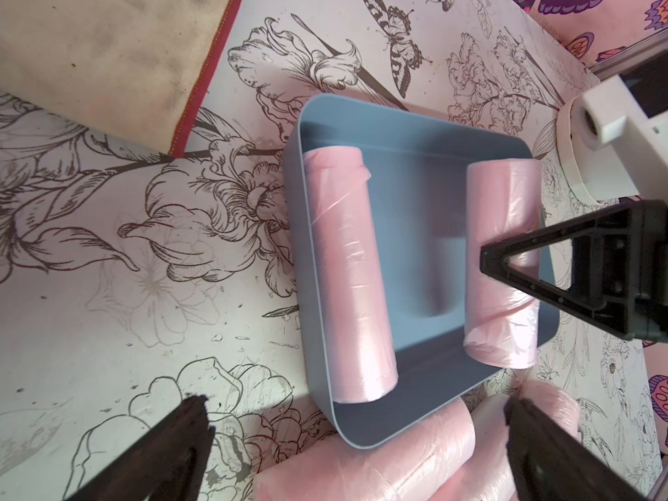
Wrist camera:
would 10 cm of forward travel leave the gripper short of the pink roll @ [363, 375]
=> nope
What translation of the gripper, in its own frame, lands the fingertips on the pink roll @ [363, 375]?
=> Shift 0.1 cm to the right, 4.2 cm down and 5.1 cm forward.
